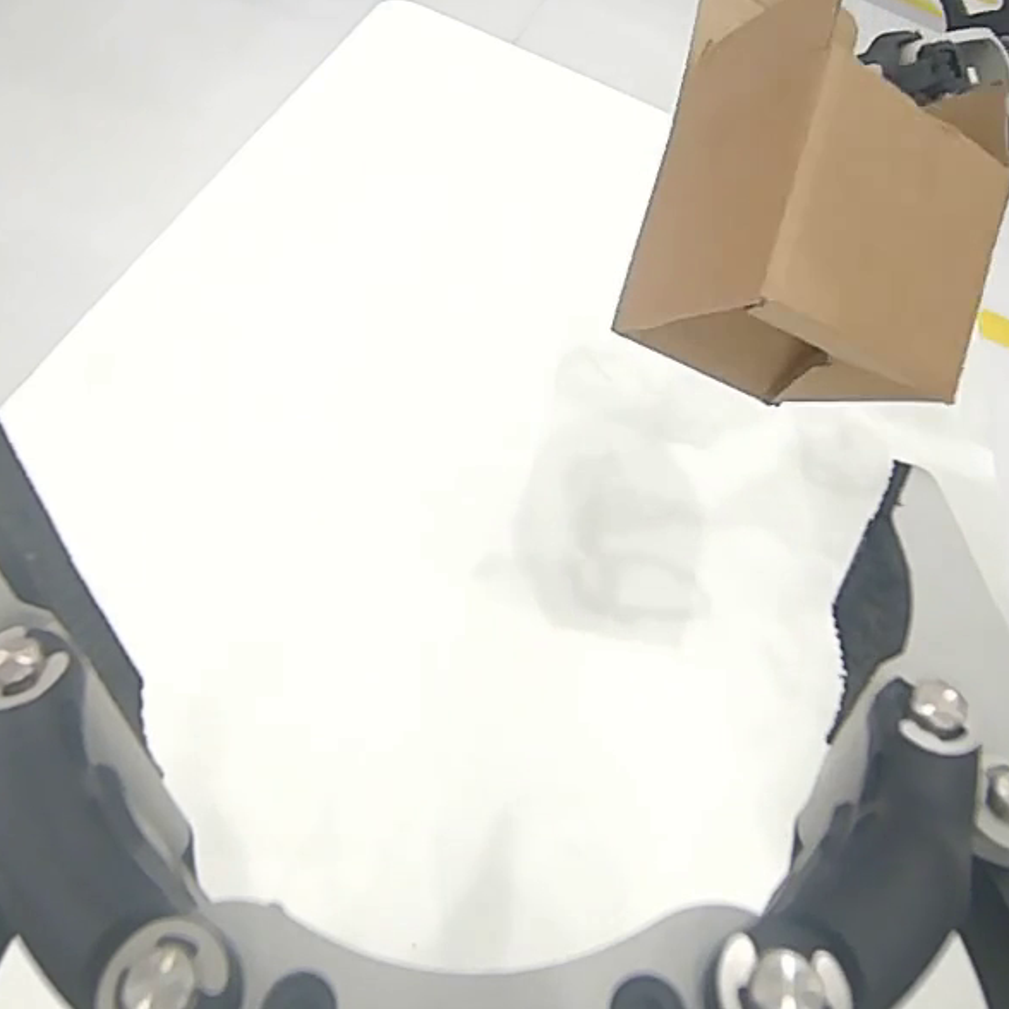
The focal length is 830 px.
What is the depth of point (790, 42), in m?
0.243
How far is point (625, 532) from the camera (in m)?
0.476
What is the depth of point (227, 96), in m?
1.564
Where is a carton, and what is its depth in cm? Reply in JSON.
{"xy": [824, 199], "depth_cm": 22.2}
